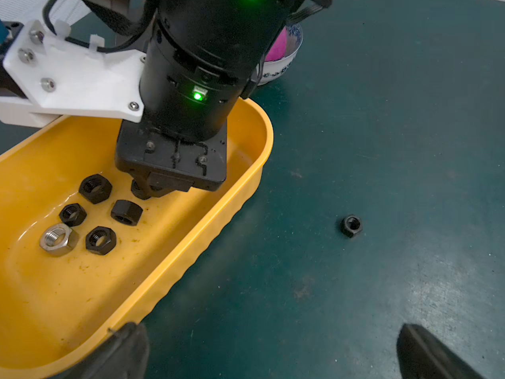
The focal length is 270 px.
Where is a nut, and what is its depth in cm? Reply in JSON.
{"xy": [95, 189], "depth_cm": 26.4}
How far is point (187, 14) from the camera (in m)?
0.115
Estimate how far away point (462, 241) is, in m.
0.259
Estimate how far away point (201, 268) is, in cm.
23.6
